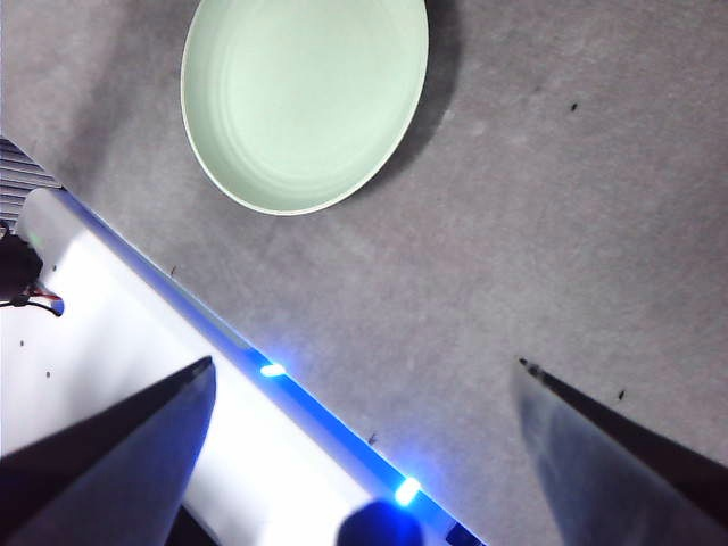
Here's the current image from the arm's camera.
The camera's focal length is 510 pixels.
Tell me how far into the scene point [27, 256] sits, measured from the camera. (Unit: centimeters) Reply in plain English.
In camera coordinates, point [27, 256] has a depth of 50 centimeters.

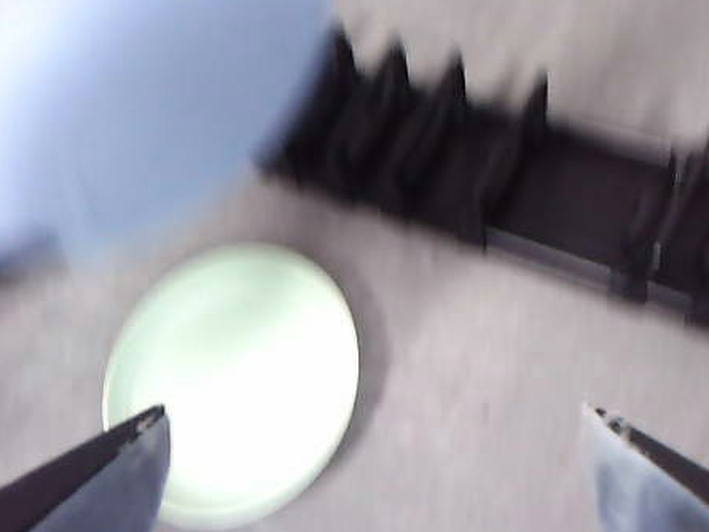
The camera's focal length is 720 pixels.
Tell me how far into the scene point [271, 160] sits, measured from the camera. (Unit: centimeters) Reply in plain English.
In camera coordinates, point [271, 160] has a depth of 59 centimeters.

